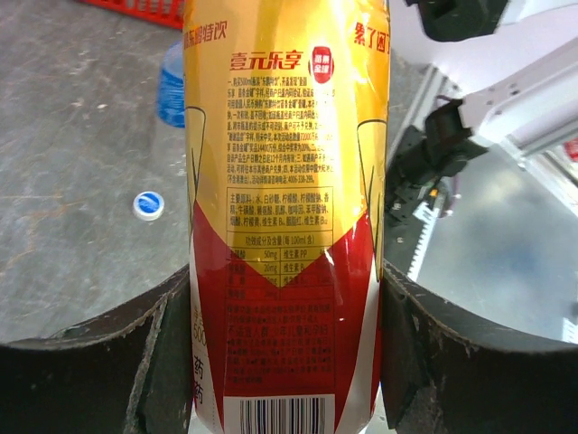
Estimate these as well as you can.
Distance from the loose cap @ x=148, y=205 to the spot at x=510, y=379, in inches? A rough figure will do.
~15 inches

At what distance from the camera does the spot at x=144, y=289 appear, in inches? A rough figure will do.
~15 inches

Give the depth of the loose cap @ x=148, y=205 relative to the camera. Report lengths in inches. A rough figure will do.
~15 inches

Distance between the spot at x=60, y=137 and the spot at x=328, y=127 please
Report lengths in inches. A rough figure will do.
~16 inches

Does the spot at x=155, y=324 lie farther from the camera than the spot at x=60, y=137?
no

